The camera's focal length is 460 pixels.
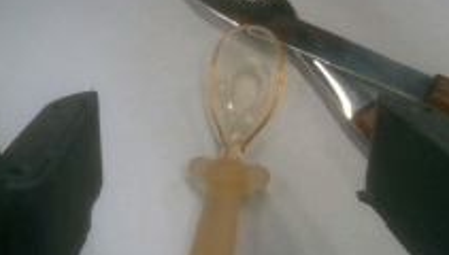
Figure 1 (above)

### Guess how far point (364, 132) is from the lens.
approx. 164 mm

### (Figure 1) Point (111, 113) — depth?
approx. 179 mm

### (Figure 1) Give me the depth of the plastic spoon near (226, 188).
approx. 155 mm

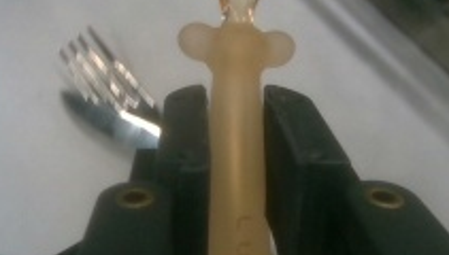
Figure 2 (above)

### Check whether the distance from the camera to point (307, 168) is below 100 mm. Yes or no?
yes

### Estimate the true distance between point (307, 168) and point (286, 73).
approx. 151 mm

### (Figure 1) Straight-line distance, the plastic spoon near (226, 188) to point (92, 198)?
approx. 68 mm

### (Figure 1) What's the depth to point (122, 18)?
approx. 197 mm

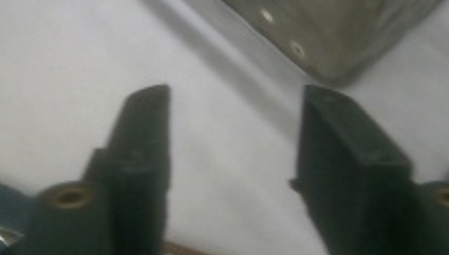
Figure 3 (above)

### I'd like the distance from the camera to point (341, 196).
approx. 82 mm

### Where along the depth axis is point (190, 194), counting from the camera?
approx. 159 mm

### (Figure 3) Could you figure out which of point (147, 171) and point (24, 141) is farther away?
point (24, 141)

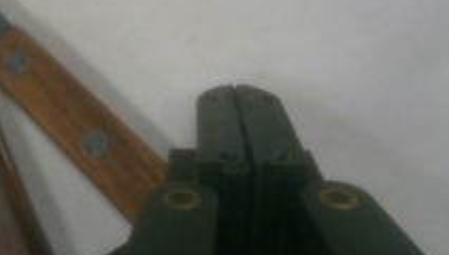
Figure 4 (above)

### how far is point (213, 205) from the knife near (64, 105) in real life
approx. 40 mm

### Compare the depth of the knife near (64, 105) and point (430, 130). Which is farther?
point (430, 130)

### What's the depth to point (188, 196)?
approx. 71 mm

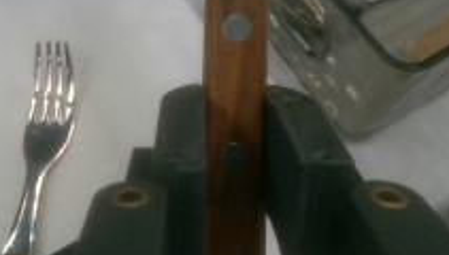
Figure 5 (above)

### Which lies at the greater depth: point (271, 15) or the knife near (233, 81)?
point (271, 15)

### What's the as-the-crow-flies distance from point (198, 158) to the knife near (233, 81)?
approx. 20 mm

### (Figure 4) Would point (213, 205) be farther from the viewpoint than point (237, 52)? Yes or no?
no

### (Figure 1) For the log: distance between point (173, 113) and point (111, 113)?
approx. 24 mm

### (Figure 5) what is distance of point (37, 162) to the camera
approx. 220 mm

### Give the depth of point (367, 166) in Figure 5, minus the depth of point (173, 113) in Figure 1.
48 mm

